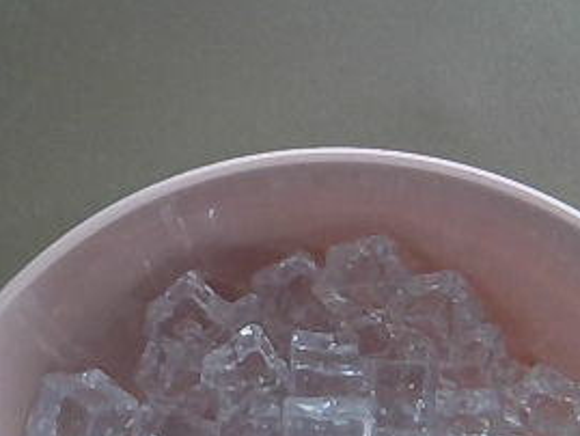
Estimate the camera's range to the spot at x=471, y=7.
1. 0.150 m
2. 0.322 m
2
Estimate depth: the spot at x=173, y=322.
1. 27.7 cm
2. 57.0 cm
1
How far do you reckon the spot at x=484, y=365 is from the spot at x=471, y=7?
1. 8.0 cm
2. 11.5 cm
2
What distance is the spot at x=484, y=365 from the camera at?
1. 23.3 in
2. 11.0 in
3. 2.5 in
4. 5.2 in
2
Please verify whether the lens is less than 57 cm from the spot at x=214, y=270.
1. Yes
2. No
1
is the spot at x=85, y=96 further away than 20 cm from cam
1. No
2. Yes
2
